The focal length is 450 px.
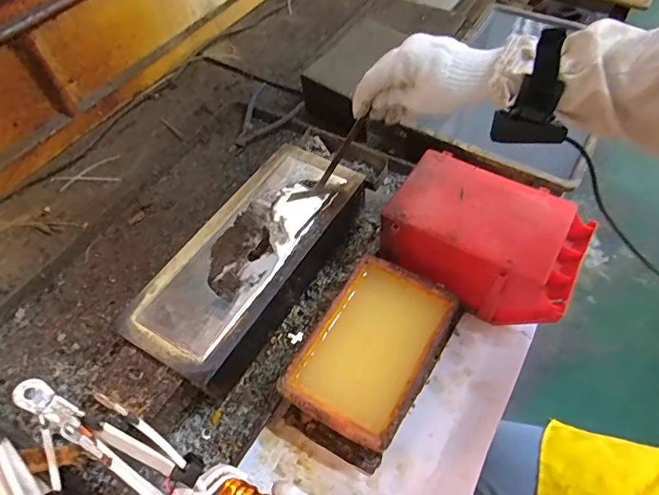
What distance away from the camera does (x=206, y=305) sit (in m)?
0.522

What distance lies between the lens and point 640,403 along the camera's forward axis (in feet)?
4.451

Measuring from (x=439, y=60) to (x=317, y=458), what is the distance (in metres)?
0.432

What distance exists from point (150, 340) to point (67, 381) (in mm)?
157

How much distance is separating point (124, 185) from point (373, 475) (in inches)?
23.48

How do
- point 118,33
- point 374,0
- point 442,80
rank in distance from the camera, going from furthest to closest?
point 374,0 > point 118,33 > point 442,80

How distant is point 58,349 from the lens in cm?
60.0

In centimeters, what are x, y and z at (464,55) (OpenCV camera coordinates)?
(12.6, -17.7, 40.4)

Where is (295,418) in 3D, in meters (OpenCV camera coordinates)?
(-0.038, 0.197, 0.517)

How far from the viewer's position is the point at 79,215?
2.458ft

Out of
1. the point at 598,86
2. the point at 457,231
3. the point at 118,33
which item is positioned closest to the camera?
the point at 598,86

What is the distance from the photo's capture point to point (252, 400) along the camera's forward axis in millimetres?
534

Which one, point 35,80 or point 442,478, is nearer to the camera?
point 442,478

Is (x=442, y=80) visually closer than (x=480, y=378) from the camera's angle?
Yes

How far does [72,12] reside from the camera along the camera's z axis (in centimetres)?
79.3

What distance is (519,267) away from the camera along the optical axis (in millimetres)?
481

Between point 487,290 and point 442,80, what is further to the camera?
point 487,290

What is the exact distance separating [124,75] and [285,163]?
0.481 metres

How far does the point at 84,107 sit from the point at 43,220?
0.791 ft

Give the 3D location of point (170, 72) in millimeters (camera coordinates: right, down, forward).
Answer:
(-336, -373, 976)

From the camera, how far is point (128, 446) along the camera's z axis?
404mm

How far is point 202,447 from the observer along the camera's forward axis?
1.685 feet

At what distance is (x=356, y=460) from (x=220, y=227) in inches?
12.79
